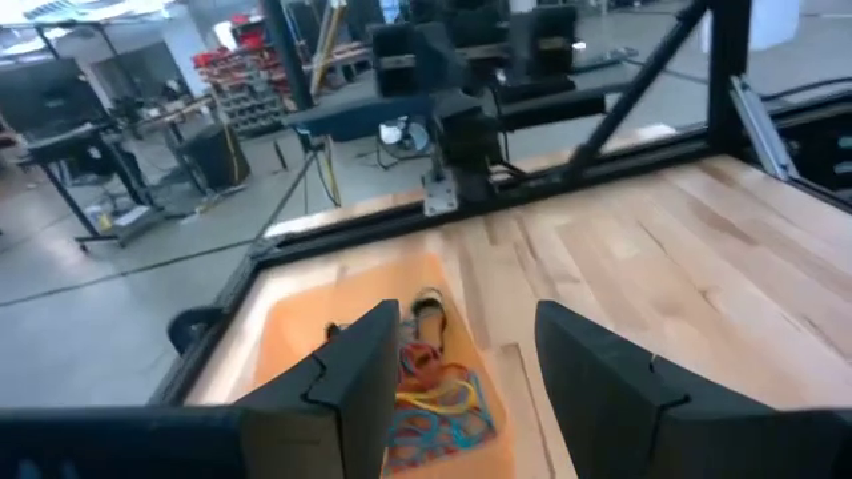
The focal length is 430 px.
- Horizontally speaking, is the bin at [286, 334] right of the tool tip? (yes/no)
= no
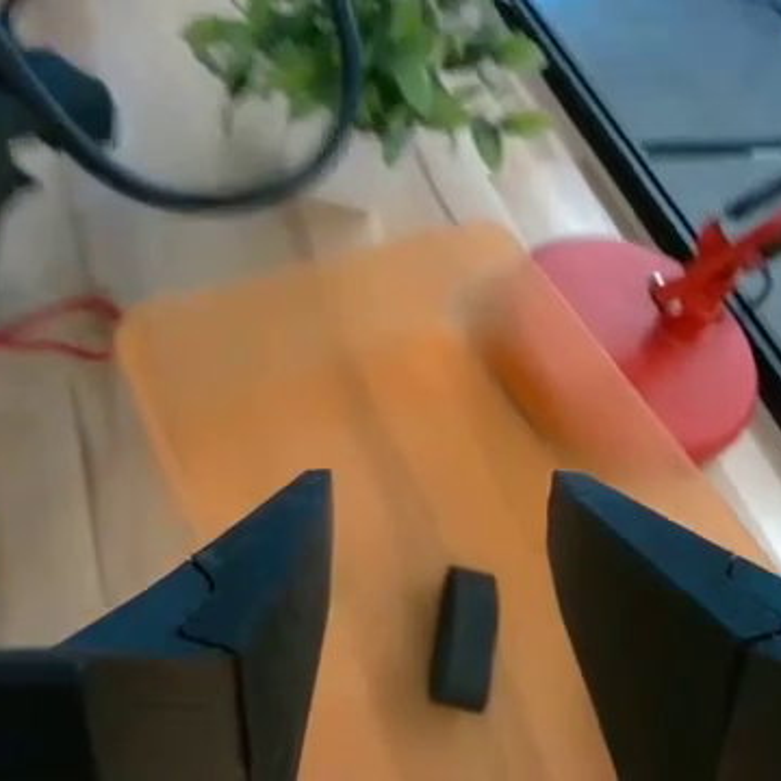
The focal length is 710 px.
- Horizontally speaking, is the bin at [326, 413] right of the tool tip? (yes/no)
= no
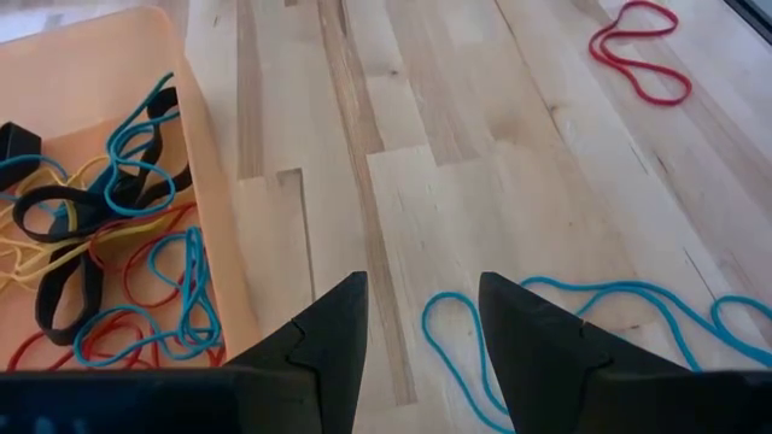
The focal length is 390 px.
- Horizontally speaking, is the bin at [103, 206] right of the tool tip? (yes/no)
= no
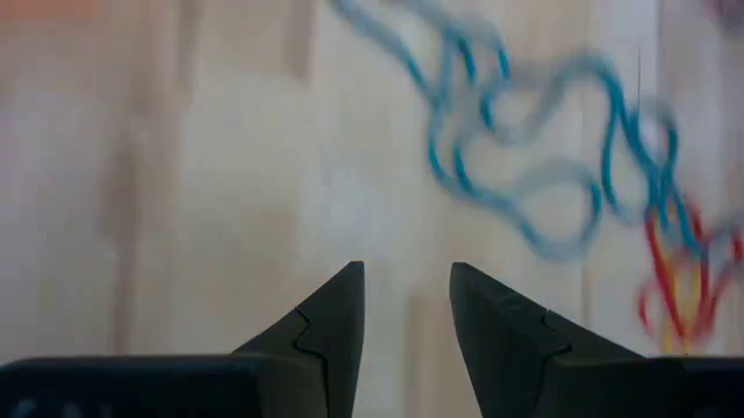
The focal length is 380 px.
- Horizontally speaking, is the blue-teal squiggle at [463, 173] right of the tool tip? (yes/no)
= yes
